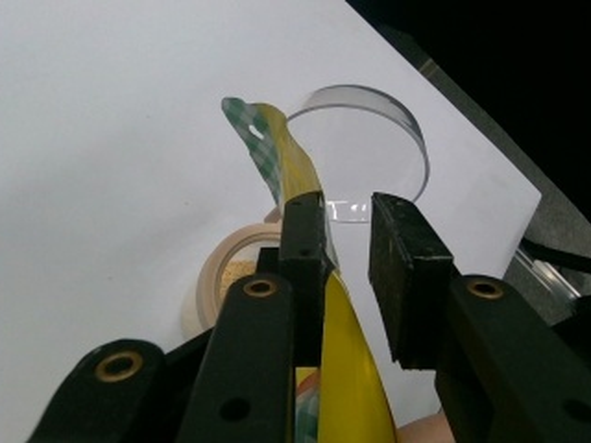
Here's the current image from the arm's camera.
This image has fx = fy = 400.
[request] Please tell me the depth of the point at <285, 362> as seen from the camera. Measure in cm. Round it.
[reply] Roughly 6 centimetres.
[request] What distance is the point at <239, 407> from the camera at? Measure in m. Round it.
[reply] Depth: 0.05 metres.
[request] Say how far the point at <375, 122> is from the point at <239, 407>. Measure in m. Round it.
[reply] Roughly 0.15 metres in a straight line.
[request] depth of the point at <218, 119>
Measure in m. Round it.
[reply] The camera is 0.35 metres from the point at <218, 119>.
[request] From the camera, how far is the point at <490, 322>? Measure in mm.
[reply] Around 65 millimetres.
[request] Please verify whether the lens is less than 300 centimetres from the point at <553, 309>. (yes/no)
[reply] Yes.
